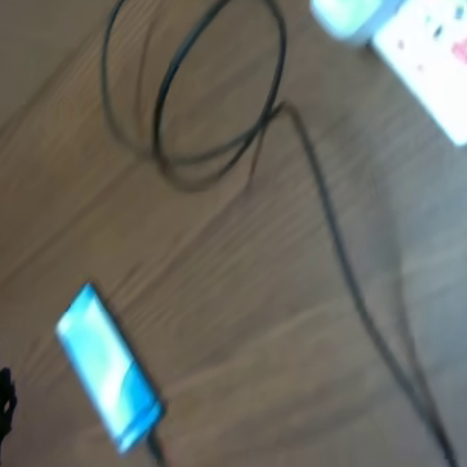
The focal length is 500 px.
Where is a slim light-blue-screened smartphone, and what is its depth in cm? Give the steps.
Pixel: (122, 394)
Edges: (72, 302), (145, 436)
Size in pixels = √((145 − 72)² + (436 − 302)²) = 153 px
Physical size ≈ 15.8 cm
Distance from the camera = focal length × physical size ÷ size in pixels = 500 × 15.8 ÷ 153 = 51.6 cm
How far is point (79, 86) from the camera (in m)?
0.563
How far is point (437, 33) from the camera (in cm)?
33.0
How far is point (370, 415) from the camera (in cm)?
37.1
